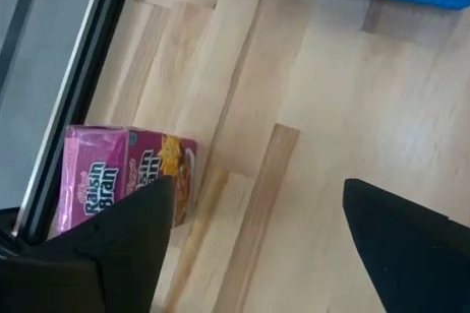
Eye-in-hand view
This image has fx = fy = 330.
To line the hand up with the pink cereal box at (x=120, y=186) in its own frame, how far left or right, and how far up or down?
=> left by 0.072 meters / down by 0.036 meters
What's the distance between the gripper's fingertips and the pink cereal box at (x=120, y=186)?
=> roughly 0.104 meters
